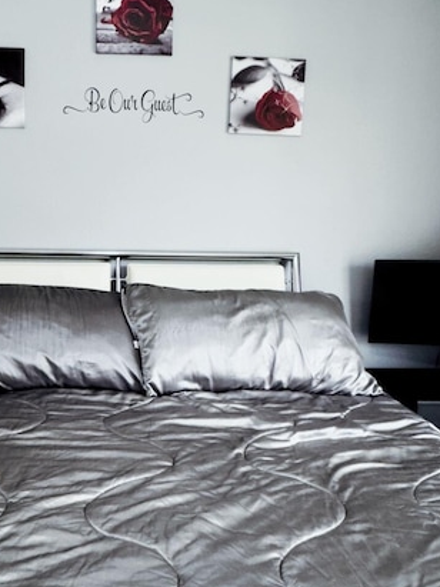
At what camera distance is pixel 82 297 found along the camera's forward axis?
2.37m

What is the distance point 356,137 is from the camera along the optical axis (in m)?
2.93

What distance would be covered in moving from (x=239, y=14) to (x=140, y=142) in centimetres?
62

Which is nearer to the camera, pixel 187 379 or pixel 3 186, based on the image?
pixel 187 379

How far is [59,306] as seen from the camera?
2.29 meters

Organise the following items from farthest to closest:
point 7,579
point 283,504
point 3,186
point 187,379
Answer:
point 3,186 > point 187,379 > point 283,504 > point 7,579

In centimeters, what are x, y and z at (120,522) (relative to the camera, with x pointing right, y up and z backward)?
(-20, -45, -137)

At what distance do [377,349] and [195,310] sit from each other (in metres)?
1.05

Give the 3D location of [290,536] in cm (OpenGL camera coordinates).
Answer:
(13, -46, -137)

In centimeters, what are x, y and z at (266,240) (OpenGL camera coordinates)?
(18, 21, -290)

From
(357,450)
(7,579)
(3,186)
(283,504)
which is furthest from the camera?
(3,186)

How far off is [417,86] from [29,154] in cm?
157

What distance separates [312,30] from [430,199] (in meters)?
0.84

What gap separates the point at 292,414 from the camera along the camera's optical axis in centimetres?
209

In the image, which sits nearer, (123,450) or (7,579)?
(7,579)

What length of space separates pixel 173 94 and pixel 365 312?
3.89 feet

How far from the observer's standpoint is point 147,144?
274 cm

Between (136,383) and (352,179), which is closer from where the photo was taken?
(136,383)

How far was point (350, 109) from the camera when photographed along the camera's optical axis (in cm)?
291

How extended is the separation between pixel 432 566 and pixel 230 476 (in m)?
0.49

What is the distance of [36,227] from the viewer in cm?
269

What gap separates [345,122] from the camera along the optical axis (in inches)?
115

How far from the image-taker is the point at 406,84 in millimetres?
2950
